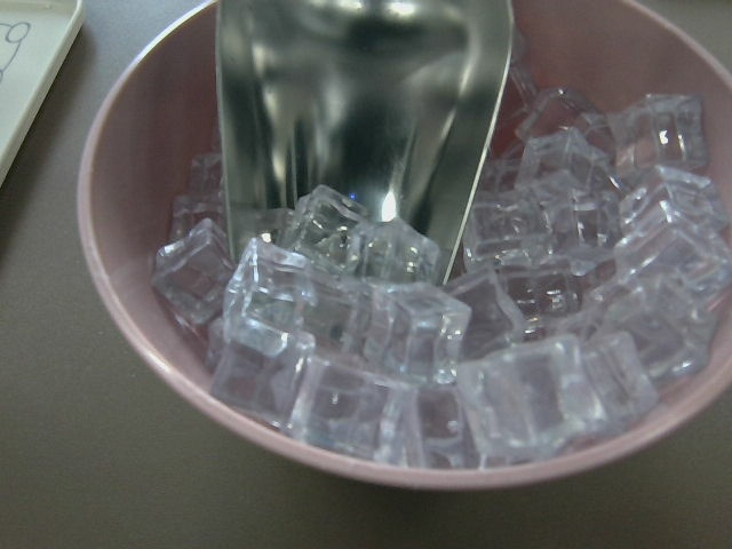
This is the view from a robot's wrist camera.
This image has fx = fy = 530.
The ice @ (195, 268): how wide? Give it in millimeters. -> 26 mm
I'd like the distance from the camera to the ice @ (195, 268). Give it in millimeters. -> 185 mm
